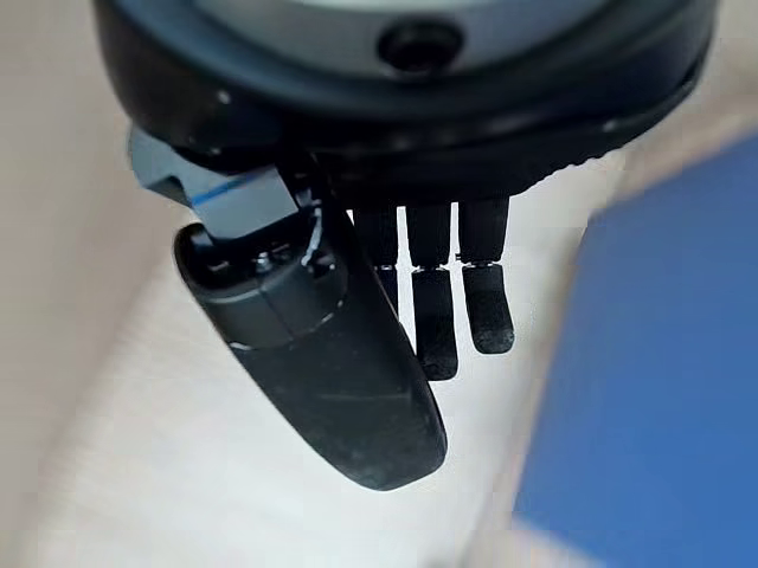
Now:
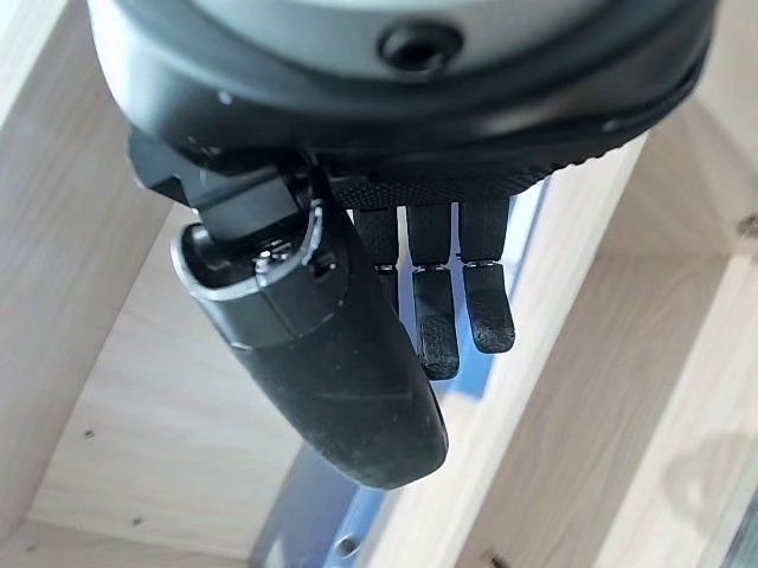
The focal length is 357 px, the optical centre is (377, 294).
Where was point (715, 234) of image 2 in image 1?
out of view
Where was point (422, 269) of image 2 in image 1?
moved
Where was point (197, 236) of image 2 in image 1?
on the gripper
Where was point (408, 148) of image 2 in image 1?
on the gripper
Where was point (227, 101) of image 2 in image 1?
on the gripper
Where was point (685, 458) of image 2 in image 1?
out of view
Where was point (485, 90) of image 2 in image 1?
on the gripper
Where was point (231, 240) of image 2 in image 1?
on the gripper
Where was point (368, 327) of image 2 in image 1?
on the gripper
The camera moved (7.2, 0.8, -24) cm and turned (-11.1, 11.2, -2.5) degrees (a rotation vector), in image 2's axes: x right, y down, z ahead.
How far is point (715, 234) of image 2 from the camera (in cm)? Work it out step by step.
Match in image 1: out of view, so can't triangulate
Estimated depth ≈ 45.8 cm
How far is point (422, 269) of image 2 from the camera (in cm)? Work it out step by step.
Match in image 1: it moved, so can't triangulate
Estimated depth ≈ 15.0 cm
